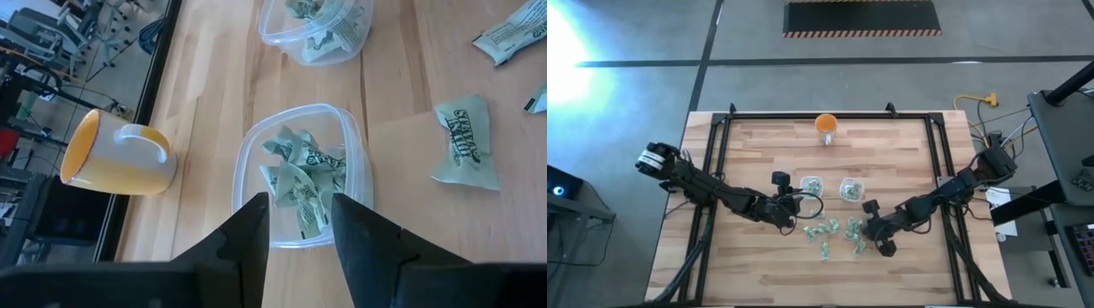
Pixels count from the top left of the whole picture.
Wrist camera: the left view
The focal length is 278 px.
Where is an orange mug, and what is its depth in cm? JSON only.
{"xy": [111, 162], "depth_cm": 28.1}
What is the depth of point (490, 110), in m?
0.158
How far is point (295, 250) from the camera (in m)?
0.207
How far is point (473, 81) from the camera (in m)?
0.168
